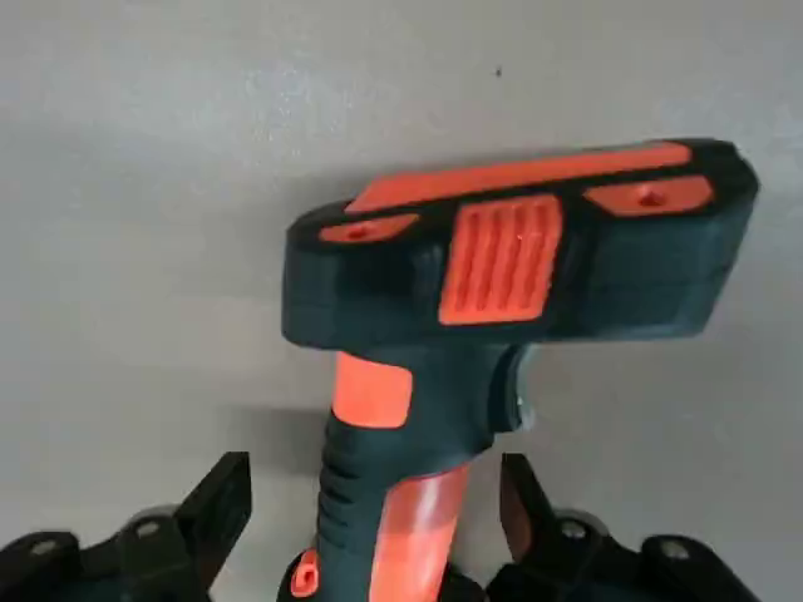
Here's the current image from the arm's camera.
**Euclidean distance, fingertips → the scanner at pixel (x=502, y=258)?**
roughly 90 mm

